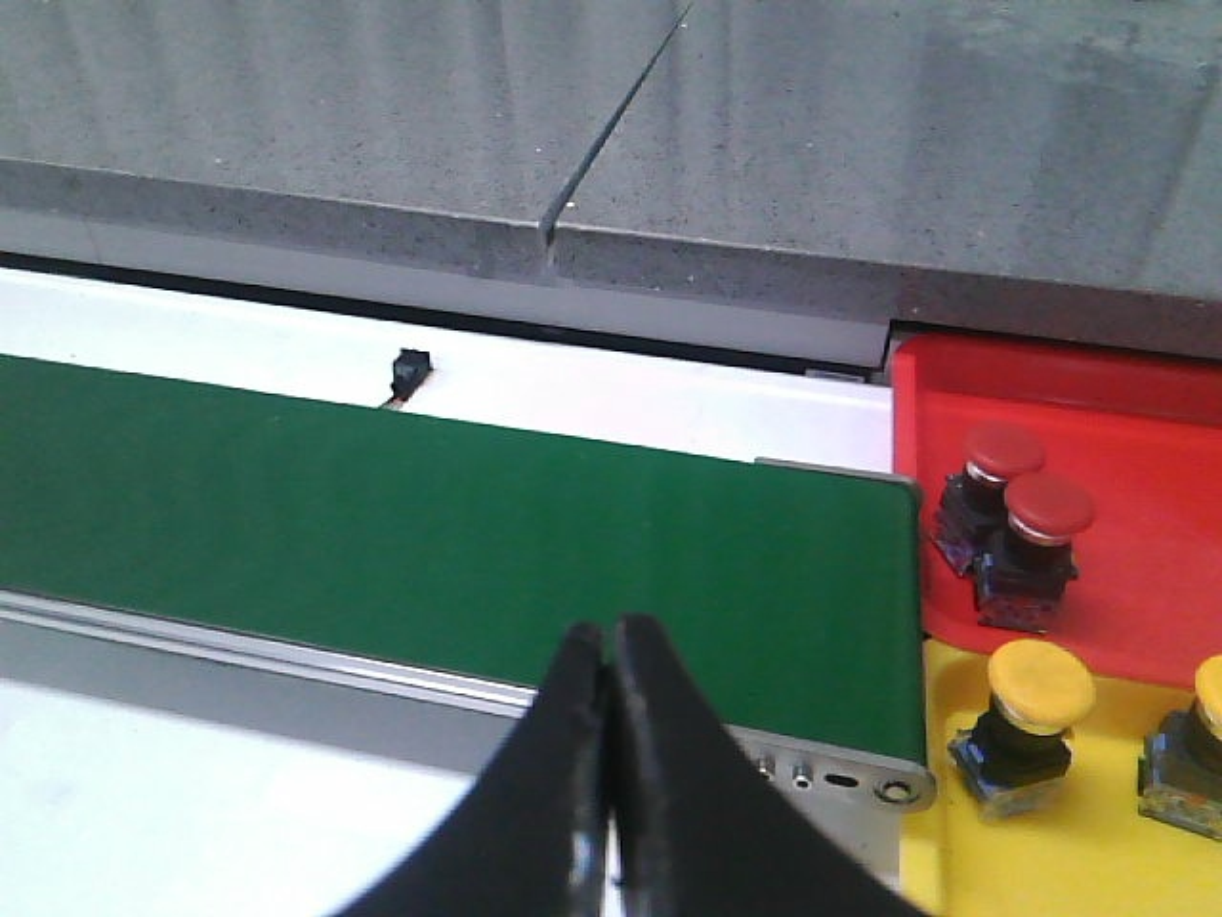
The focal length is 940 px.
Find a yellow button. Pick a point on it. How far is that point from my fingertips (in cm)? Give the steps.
Where the fingertips would meet: at (629, 694), depth ≈ 11.7 cm
Yellow button: at (1041, 682), depth ≈ 35.0 cm
Ahead = object depth − fingertip depth = 35.0 − 11.7 = 23.3 cm
Right of the fingertips ≈ 15.8 cm
Down from the fingertips ≈ 5.9 cm
Straight-line distance = √(ahead² + right² + down²) = √(23.3² + 15.8² + 5.9²) = 28.8 cm
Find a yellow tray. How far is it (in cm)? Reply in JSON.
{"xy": [1075, 858], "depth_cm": 37.6}
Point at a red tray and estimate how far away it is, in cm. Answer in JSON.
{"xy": [1127, 425], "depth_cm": 58.2}
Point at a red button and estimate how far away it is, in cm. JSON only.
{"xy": [1003, 449], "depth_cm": 44.9}
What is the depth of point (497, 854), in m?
0.07
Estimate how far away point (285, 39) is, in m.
0.86
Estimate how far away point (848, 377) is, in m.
0.63
